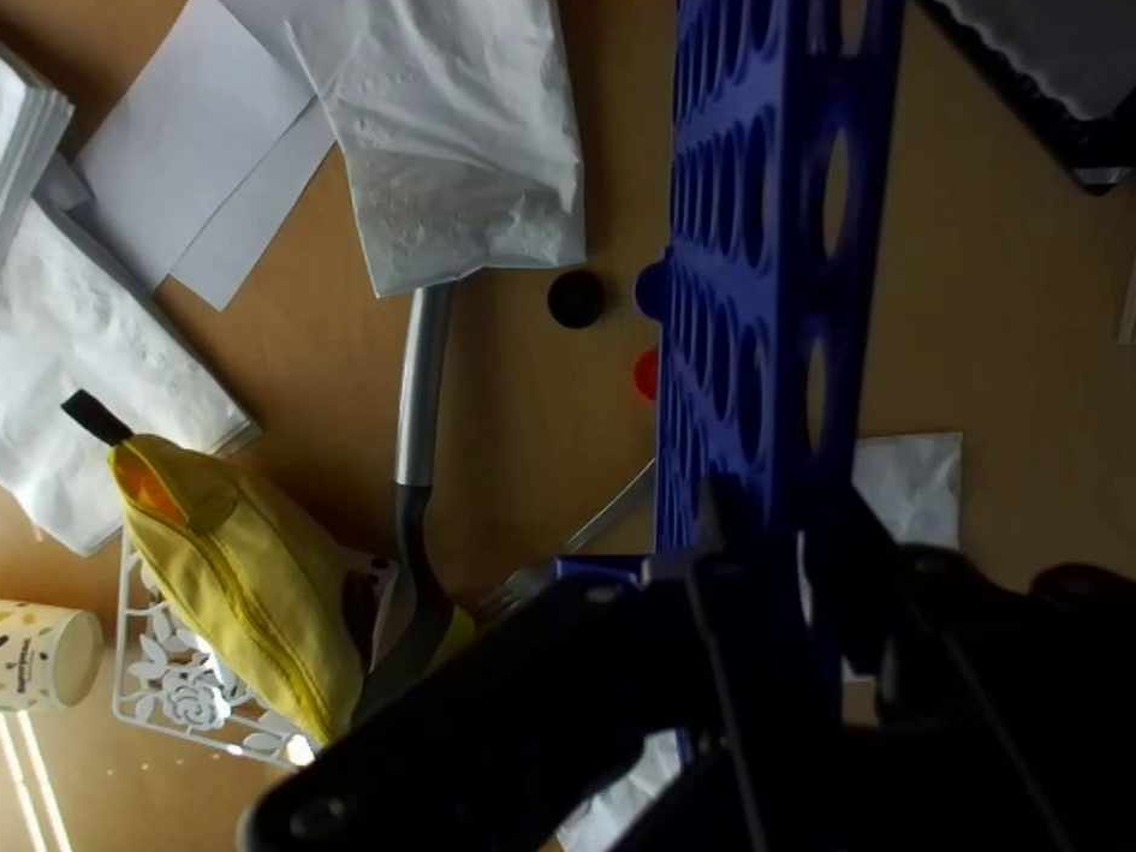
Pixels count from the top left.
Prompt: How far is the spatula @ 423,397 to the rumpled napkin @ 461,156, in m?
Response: About 0.128 meters, straight-line.

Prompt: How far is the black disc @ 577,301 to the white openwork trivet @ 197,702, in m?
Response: About 0.367 meters, straight-line.

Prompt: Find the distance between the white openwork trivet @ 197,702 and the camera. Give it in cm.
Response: It's 57.3 centimeters away.

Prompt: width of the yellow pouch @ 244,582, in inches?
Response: It's about 3.5 inches across.

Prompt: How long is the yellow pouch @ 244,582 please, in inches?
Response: It comes to about 7.1 inches.

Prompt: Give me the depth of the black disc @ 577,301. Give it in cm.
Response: Looks like 47.3 centimeters.

